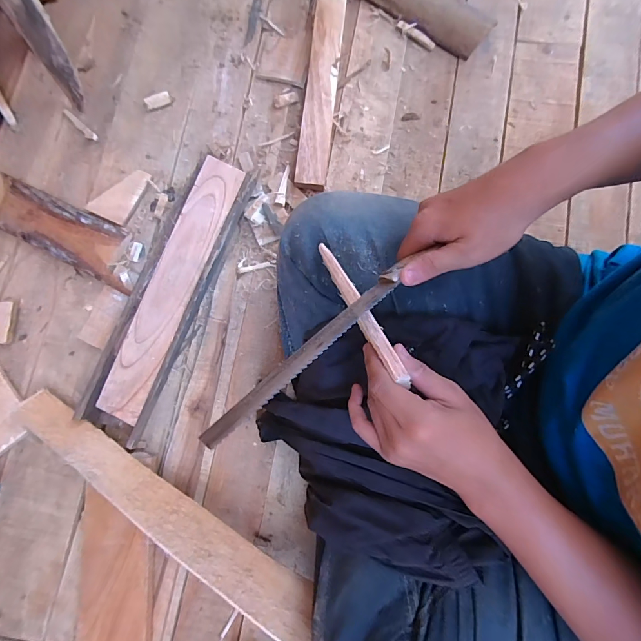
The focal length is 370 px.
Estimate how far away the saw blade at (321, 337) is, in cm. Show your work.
Edges: (330, 251), (205, 447)
Actual span ~ 17.3 cm
Span in pixels = sqrt((330 - 205)**2 + (447 - 251)**2) = 232 px
Distance from the camera = focal length * actual span / span in pixels = 370 * 17.3 / 232 = 27.6 cm
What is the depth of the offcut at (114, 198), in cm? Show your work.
Edges: (139, 170), (109, 220)
Actual span ~ 9.5 cm
Span in pixels = sqrt((139 - 109)**2 + (220 - 170)**2) = 58 px
Distance from the camera = focal length * actual span / span in pixels = 370 * 9.5 / 58 = 60.6 cm
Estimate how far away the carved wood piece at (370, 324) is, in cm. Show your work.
Edges: (320, 244), (407, 388)
Actual span ~ 14.4 cm
Span in pixels = sqrt((407 - 320)**2 + (388 - 244)**2) = 168 px
Distance from the camera = focal length * actual span / span in pixels = 370 * 14.4 / 168 = 31.7 cm
